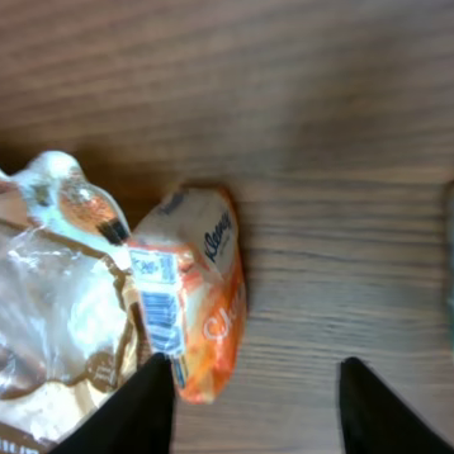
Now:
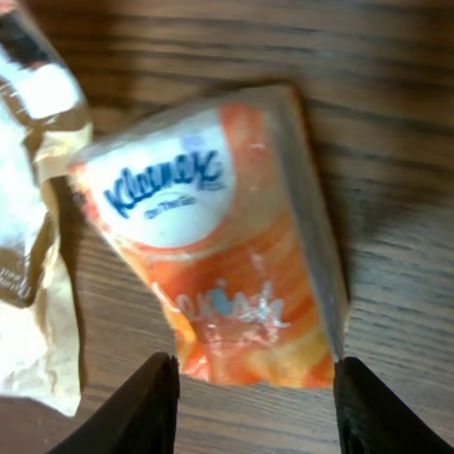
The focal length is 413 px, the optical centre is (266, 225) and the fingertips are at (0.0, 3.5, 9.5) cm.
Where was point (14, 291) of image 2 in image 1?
[106, 380]
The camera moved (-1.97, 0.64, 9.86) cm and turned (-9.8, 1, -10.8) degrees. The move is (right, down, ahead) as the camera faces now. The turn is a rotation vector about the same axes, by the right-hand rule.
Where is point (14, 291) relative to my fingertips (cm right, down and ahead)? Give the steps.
Match in image 1: (106, 380)
Lens distortion: small
Corrected for the turn = (106, 380) rotated by (9.8, -1, 10.8) degrees = (86, 273)
Disparity in x = 86 - 14 = 72 px
Pixels from centre = 86 - 266 = -180 px
Depth = (focal length × move right - pixels from centre × move ahead) / disparity = (413 × (-1.97) - (-180) × 9.86) / 72 = (-813.61 - (-1774.8)) / 72 = 961.19 / 72 = 13.3 cm
Right of the camera = (x - centre x) × depth / focal length = (14 - 266) × 13.3 / 413 = -8.1 cm
Down from the camera = (y - centre y) × depth / focal length = (291 - 225) × 13.3 / 413 = 2.1 cm
From the fingertips = (right, down, depth) - fingertips = (-8.1, 2.1, 13.3) - (0.0, 3.5, 9.5) = (-8.1, -1.4, 3.8) cm
Is that point where the fingertips would close? no
